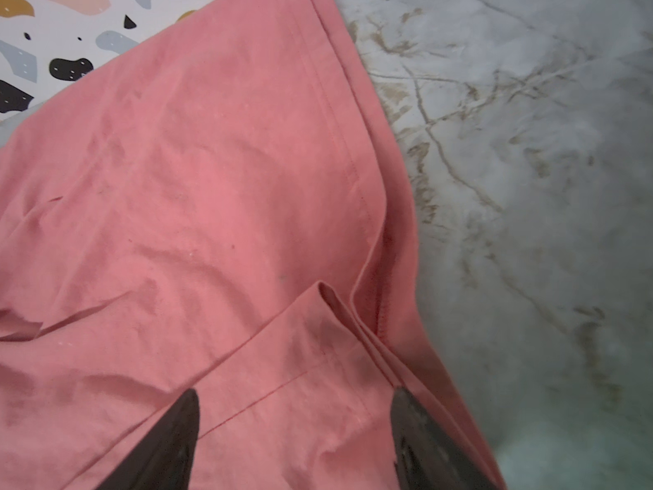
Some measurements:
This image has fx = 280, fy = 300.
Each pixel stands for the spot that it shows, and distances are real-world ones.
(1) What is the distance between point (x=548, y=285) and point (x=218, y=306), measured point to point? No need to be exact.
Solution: It comes to 166 mm.
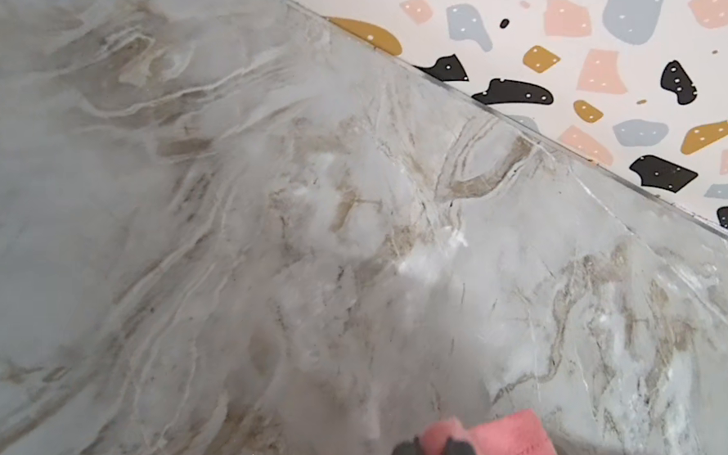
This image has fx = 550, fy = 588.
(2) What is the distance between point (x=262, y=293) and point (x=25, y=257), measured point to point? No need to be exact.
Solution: It comes to 86 mm.
